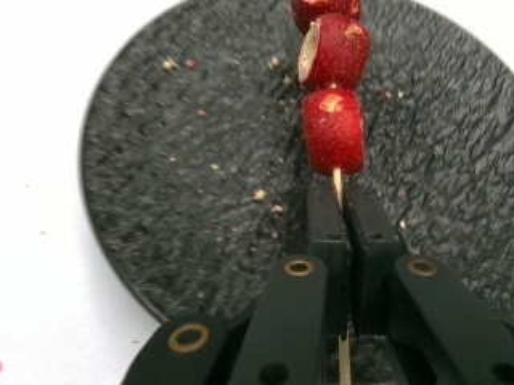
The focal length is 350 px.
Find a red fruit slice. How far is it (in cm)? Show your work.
Pixel: (331, 108)
Endpoints: (330, 88), (335, 167)
Apparent span = √((335 - 330)² + (167 - 88)²) = 79 px
Actual span ≈ 2.5 cm
Depth = focal length × actual span / apparent span = 350 × 2.5 / 79 = 11.1 cm
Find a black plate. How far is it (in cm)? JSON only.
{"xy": [463, 170], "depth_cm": 16.3}
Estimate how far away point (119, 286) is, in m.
0.132
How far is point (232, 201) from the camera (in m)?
0.142
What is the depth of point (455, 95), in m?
0.182
